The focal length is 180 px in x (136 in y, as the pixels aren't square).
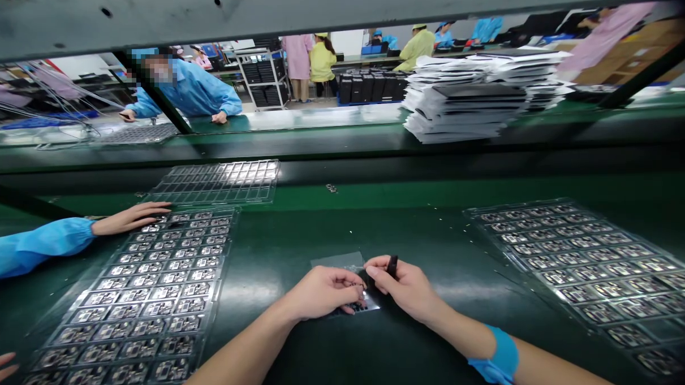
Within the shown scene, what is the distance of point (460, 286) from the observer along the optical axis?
0.361m

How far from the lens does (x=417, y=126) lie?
30.64 inches

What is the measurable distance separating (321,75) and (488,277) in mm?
3912

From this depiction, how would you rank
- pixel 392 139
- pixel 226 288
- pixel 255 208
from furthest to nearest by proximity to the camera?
pixel 392 139 → pixel 255 208 → pixel 226 288

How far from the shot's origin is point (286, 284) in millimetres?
326

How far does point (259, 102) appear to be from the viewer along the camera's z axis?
2.836 m

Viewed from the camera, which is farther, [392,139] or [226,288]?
[392,139]

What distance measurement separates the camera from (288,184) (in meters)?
0.560

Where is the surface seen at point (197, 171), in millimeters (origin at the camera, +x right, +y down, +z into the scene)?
(-531, -102, 585)

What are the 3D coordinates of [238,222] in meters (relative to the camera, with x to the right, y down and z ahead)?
(-0.263, 0.101, 0.419)

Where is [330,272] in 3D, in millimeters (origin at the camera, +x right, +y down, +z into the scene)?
(-19, 165, 282)

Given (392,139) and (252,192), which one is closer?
(252,192)

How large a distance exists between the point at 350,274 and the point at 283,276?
0.459 feet

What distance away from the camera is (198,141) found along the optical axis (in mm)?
844

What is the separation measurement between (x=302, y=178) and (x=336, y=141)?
0.435m

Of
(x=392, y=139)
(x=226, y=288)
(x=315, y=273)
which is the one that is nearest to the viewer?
(x=315, y=273)

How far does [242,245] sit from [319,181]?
0.331 meters

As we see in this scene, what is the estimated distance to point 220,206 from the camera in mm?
461

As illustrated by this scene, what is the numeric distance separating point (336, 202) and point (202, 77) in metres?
1.160

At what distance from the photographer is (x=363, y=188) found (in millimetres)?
566

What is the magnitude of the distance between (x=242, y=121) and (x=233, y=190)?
0.972 metres

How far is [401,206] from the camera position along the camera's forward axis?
497 mm
